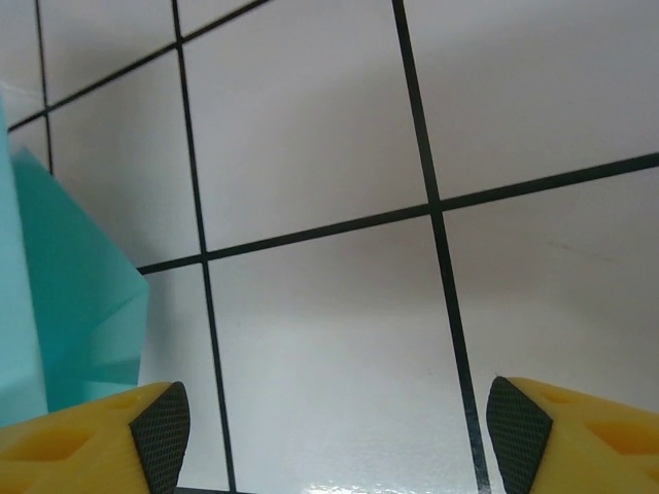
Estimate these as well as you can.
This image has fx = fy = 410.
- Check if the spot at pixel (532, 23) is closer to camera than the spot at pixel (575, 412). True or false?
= false
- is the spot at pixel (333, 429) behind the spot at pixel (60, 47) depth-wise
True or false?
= false
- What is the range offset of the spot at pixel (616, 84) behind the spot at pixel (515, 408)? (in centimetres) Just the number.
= 3.5
